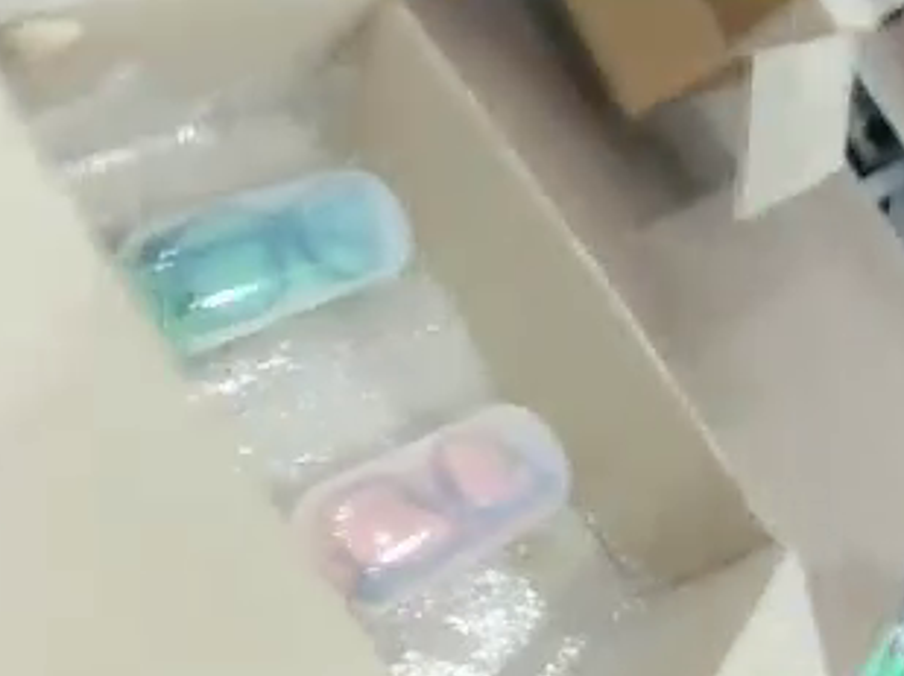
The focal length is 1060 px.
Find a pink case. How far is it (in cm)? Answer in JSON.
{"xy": [425, 507], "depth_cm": 49.5}
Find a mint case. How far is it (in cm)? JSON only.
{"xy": [267, 261], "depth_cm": 46.0}
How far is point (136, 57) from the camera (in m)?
0.405
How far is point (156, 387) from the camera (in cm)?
32.0
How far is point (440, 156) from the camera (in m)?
0.531
